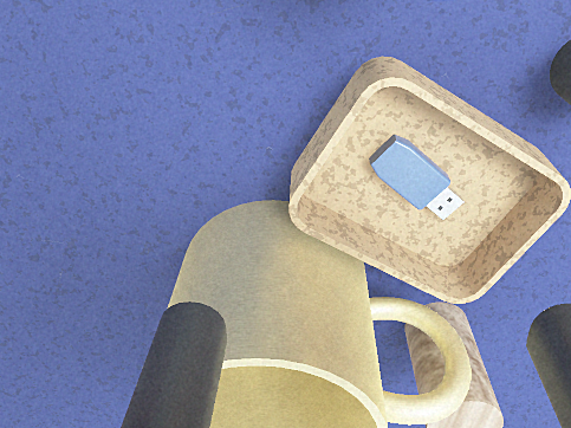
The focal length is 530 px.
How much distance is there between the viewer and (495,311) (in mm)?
258

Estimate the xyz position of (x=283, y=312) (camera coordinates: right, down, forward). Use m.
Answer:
(0.000, 0.031, 0.171)

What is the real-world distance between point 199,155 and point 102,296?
91 millimetres

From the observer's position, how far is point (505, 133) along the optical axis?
0.195m

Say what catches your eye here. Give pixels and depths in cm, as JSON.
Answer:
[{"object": "tray", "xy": [391, 222], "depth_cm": 22.9}, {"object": "plug", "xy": [415, 176], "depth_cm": 20.6}, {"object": "mug", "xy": [306, 329], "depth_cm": 16.7}]

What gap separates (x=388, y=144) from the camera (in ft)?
0.666

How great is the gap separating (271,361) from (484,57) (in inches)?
5.23

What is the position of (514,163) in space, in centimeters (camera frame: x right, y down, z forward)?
(9.5, -2.1, 21.1)

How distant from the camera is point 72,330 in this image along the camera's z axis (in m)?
0.273

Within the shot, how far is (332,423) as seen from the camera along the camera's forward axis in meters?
0.218

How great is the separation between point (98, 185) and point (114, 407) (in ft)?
0.461

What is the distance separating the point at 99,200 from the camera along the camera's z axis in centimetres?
23.2

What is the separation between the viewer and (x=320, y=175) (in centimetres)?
21.7

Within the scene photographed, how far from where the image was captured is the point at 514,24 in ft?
0.603
